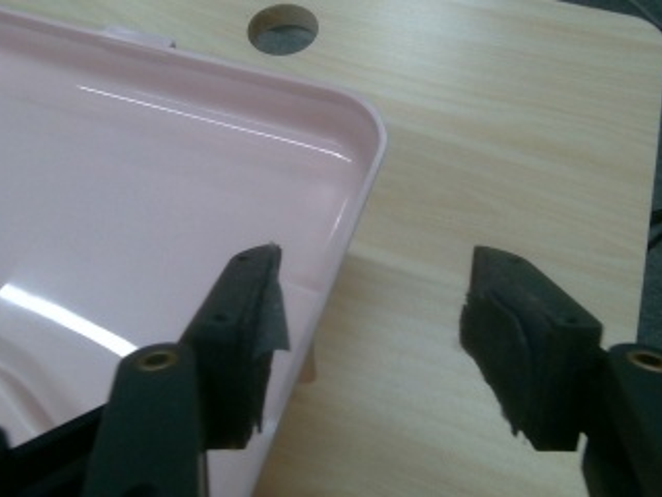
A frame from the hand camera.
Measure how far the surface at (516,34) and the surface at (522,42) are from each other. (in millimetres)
8 millimetres
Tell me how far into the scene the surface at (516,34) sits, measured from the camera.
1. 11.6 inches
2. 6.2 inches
1
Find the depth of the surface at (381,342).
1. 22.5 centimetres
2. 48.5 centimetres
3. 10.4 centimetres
1
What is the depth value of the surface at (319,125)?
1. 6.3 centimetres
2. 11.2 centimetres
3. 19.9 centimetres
3
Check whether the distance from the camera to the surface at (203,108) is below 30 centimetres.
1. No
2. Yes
2
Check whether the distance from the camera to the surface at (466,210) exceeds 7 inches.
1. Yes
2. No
1
